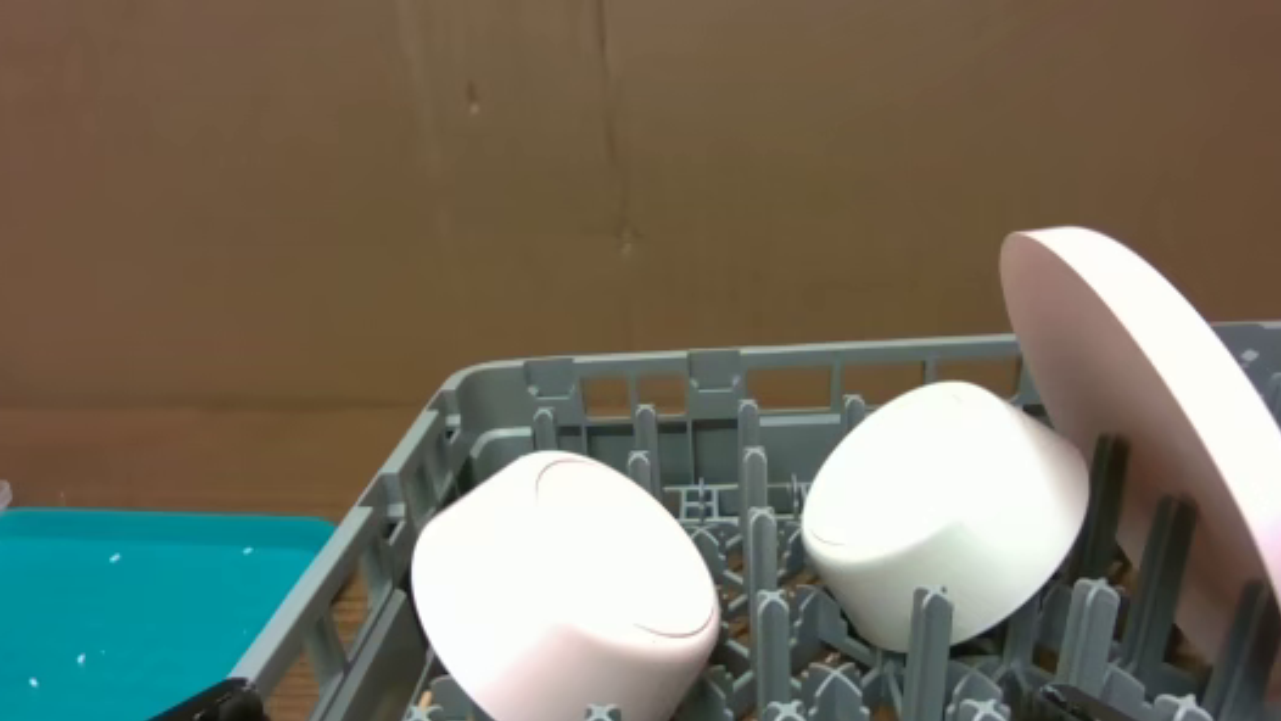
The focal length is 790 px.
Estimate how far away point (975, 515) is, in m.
0.28
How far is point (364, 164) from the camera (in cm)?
59.3
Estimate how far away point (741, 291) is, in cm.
57.9
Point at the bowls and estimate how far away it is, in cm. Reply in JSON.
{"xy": [566, 597], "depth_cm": 24.5}
